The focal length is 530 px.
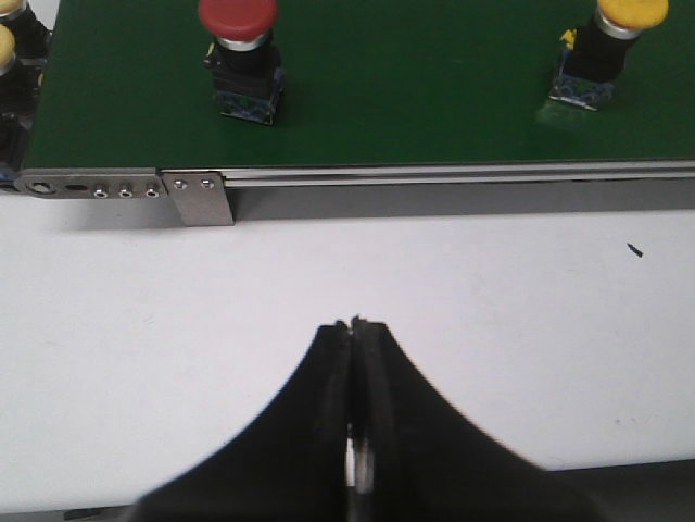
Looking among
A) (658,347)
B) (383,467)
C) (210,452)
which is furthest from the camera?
(658,347)

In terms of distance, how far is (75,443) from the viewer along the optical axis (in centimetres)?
30.5

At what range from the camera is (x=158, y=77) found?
0.331 metres

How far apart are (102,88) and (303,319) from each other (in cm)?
18.7

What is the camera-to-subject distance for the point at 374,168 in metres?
0.315

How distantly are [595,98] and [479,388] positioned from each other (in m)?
0.193

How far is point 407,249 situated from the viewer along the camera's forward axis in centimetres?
36.9

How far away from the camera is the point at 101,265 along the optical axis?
350mm

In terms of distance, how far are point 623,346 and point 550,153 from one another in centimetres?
13.6

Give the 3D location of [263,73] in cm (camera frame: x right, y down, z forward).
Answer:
(-4.7, -8.9, 29.3)

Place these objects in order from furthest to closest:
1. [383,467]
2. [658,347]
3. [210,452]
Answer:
[658,347]
[210,452]
[383,467]

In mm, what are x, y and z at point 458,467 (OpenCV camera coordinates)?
(13, 27, 64)

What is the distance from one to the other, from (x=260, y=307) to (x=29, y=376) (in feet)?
0.458

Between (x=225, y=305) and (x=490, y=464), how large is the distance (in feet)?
0.974

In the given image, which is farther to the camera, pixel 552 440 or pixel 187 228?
pixel 187 228

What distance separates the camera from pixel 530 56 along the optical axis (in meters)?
0.354

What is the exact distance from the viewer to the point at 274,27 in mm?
353

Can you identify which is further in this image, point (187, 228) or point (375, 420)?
point (187, 228)

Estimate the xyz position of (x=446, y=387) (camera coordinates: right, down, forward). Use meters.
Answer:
(0.061, 0.093, 0.331)

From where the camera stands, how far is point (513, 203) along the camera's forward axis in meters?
0.389

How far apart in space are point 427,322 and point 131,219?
21.1 centimetres

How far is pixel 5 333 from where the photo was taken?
32.9 cm
